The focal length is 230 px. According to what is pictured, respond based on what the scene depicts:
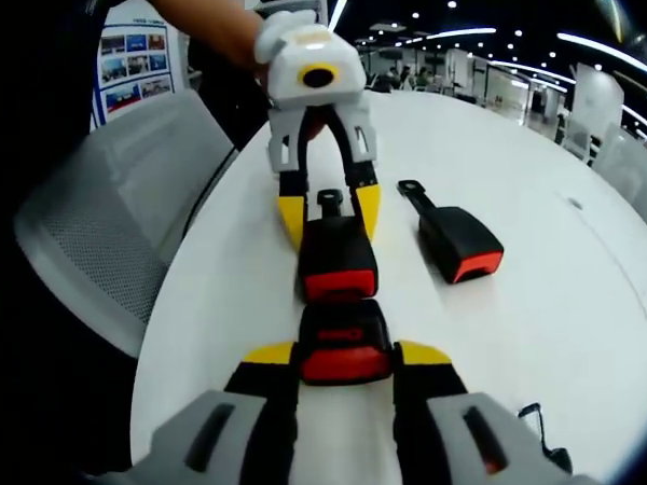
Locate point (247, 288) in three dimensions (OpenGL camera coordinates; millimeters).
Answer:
(-61, -37, -174)

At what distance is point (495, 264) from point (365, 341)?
4.74 inches

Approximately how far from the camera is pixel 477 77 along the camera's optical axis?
358.1 centimetres

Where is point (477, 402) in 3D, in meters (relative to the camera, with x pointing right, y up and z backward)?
(0.047, -0.050, -0.045)

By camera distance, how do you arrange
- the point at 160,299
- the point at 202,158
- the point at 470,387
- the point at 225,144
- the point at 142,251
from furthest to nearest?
the point at 225,144, the point at 202,158, the point at 142,251, the point at 160,299, the point at 470,387

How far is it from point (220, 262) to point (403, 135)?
1.413ft

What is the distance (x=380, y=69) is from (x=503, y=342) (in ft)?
22.013

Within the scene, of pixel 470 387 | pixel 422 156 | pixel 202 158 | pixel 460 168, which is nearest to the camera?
pixel 470 387

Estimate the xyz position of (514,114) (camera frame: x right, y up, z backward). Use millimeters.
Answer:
(4498, 3115, -3316)

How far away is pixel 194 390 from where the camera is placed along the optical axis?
0.363 ft

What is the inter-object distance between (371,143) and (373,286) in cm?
12.0

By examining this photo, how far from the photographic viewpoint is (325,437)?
90mm

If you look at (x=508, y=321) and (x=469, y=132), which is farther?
(x=469, y=132)

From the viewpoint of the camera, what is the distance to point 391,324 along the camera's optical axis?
13.7cm

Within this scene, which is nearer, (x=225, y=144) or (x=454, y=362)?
(x=454, y=362)

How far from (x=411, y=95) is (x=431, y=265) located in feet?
4.393

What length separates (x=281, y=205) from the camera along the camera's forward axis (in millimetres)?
182

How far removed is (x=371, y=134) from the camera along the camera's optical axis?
0.586ft

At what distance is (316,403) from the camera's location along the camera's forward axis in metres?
0.105

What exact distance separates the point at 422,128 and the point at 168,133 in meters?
0.548

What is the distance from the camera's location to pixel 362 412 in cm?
9.8

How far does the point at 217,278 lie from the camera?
18.5 centimetres

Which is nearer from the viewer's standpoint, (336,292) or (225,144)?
(336,292)
